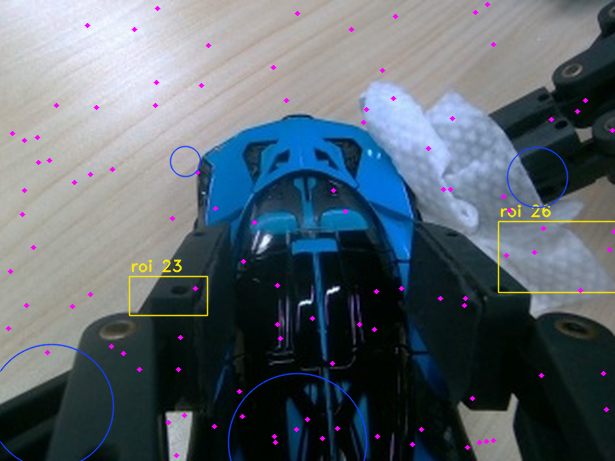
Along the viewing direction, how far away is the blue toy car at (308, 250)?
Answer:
9.1 centimeters
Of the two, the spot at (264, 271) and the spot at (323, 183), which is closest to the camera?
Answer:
The spot at (264, 271)
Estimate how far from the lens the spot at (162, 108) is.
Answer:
17.1 centimeters
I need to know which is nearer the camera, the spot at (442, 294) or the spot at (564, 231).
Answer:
The spot at (442, 294)
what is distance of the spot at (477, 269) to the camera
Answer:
7.5 centimeters
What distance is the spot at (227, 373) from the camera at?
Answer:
8.3 centimeters
